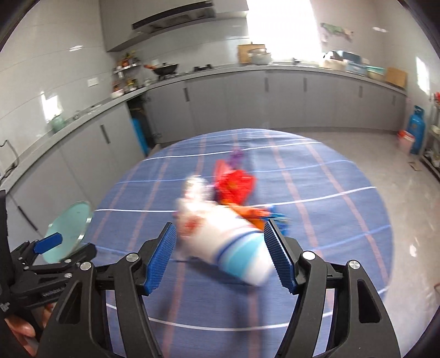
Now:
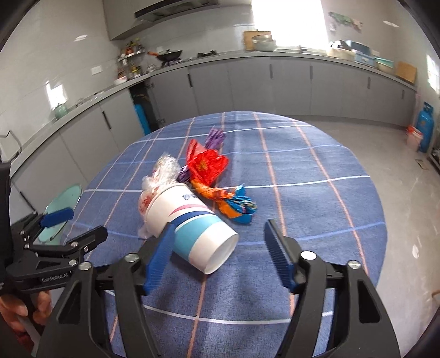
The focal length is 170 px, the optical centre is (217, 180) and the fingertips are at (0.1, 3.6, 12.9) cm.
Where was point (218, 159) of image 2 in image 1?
[248, 179]
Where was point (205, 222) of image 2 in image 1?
[255, 241]
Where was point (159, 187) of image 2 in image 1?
[200, 210]
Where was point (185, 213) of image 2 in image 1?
[237, 235]
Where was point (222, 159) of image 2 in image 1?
[251, 179]
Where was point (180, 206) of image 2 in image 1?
[231, 228]
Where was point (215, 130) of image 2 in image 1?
[236, 149]
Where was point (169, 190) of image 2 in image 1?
[215, 212]
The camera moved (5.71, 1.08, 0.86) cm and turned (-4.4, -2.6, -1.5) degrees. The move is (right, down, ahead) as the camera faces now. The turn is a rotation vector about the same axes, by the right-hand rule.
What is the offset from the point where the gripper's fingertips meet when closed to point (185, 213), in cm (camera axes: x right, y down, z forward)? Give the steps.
In image 1: (237, 235)
Lens distortion: small
With the camera's turn undone = (237, 235) rotated by (4.4, 2.6, 1.5) degrees = (243, 222)
Shift in x = 243 - 185 = 58 px
Pixels from centre = 243 - 217 = 26 px
Depth = (focal length * move right - pixels from centre * move ahead) / shift = (170 * 5.71 - 26 * 0.86) / 58 = (970.7 - 22.36) / 58 = 948.34 / 58 = 16.4 cm
Right of the camera = (x - centre x) * depth / focal length = (185 - 217) * 16.4 / 170 = -3.1 cm
Down from the camera = (y - centre y) * depth / focal length = (213 - 180) * 16.4 / 170 = 3.2 cm
Offset = (right, down, depth) - fingertips = (-3.1, 3.2, 16.4) - (0.1, 3.6, 12.9) = (-3.2, -0.4, 3.5) cm
Between the fingers? no
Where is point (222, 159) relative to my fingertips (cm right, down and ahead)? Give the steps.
In image 1: (251, 179)
Lens distortion: small
With the camera's turn undone = (251, 179) rotated by (4.4, 2.6, 1.5) degrees = (259, 167)
Shift in x = 259 - 222 = 37 px
Pixels from centre = 259 - 217 = 42 px
Depth = (focal length * move right - pixels from centre * move ahead) / shift = (170 * 5.71 - 42 * 0.86) / 37 = (970.7 - 36.12) / 37 = 934.58 / 37 = 25.3 cm
Right of the camera = (x - centre x) * depth / focal length = (222 - 217) * 25.3 / 170 = 0.7 cm
Down from the camera = (y - centre y) * depth / focal length = (159 - 180) * 25.3 / 170 = -3.1 cm
Offset = (right, down, depth) - fingertips = (0.7, -3.1, 25.3) - (0.1, 3.6, 12.9) = (0.6, -6.7, 12.4) cm
Between the fingers? no
